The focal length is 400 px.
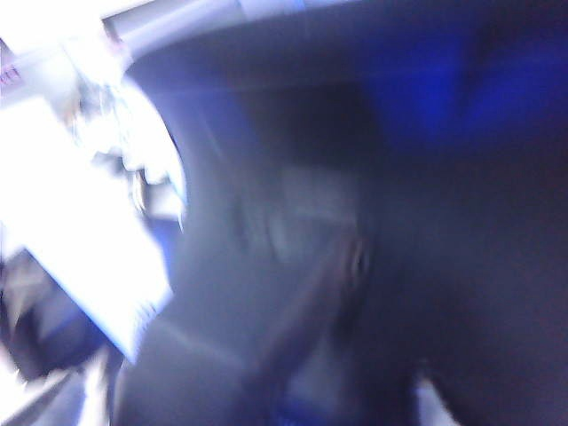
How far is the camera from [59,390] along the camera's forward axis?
0.09 metres
